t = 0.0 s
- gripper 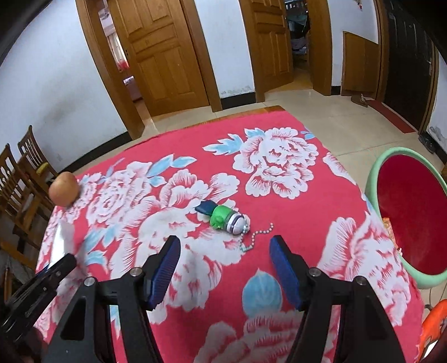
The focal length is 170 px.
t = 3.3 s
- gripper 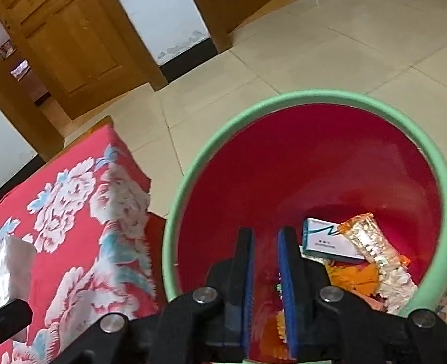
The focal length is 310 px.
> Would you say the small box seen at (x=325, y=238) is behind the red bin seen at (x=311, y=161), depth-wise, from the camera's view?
yes
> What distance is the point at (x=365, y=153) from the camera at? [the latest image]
It's roughly 279 millimetres from the lens.
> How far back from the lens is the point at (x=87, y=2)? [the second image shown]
Maybe 1477 millimetres.
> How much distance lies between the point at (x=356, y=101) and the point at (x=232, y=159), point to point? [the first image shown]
The distance is about 2166 millimetres.
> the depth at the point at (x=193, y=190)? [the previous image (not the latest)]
Roughly 195 millimetres.
